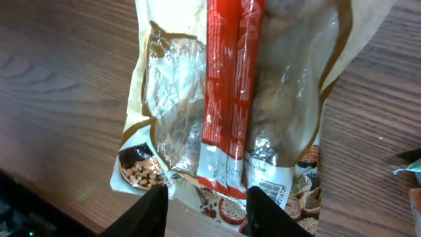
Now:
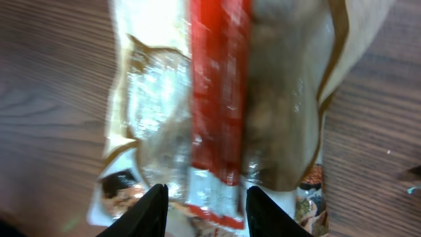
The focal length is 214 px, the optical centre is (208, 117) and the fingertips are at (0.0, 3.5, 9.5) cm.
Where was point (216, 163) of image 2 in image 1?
[225, 141]
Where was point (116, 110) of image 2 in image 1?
[134, 89]
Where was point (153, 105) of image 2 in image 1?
[169, 86]
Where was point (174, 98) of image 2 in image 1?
[188, 80]
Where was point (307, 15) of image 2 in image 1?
[314, 10]
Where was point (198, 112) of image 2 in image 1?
[210, 94]
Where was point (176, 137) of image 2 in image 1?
[189, 116]
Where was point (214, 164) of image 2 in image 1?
[223, 141]
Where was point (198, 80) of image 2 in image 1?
[211, 65]
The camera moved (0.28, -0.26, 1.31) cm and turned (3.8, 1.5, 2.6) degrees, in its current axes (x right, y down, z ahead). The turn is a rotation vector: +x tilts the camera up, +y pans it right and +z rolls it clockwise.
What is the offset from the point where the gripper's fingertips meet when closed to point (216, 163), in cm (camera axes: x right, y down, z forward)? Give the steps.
In image 1: (225, 141)
Lens distortion: small
With the camera's turn undone = (225, 141) rotated by (-3.8, -1.5, -2.6) degrees = (221, 155)
Disparity in y = 155 − 163 = -8 px, too small to triangulate
Depth ≈ 10.4 cm
Right of the camera = (x − centre x) × depth ÷ focal length = (216 − 208) × 10.4 ÷ 214 = 0.4 cm
Down from the camera = (y − centre y) × depth ÷ focal length = (163 − 117) × 10.4 ÷ 214 = 2.2 cm
Offset = (right, down, depth) − fingertips = (0.4, 2.2, 10.4) − (0.0, 3.5, 9.5) = (0.4, -1.3, 0.9) cm
Between the fingers? maybe
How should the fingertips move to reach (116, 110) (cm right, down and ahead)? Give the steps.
In image 1: (134, 89)
Lens distortion: small, but there's too little parallax to triangulate reliably
Depth ≈ 13.5 cm
Right of the camera = (x − centre x) × depth ÷ focal length = (116 − 208) × 13.5 ÷ 214 = -5.8 cm
Down from the camera = (y − centre y) × depth ÷ focal length = (110 − 117) × 13.5 ÷ 214 = -0.4 cm
Offset = (right, down, depth) − fingertips = (-5.8, -0.4, 13.5) − (0.0, 3.5, 9.5) = (-5.8, -3.9, 4.0) cm
Between the fingers? no
